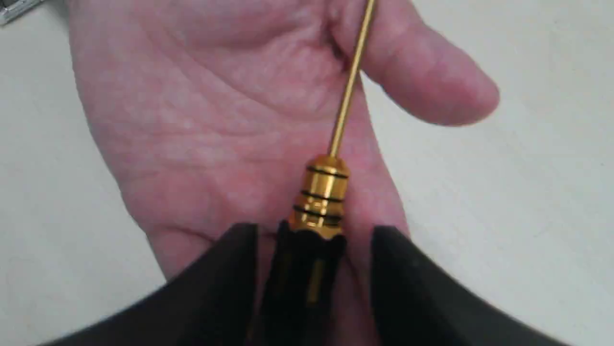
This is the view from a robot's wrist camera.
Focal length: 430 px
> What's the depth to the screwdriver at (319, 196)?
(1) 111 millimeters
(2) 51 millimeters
(1)
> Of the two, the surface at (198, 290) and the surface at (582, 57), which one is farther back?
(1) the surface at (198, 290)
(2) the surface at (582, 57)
(2)
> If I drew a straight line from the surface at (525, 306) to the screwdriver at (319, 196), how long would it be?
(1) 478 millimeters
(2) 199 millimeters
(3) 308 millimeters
(2)
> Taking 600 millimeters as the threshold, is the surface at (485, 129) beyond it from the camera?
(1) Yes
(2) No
(2)
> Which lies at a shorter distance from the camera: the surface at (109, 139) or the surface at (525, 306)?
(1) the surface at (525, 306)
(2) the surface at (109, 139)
(2)
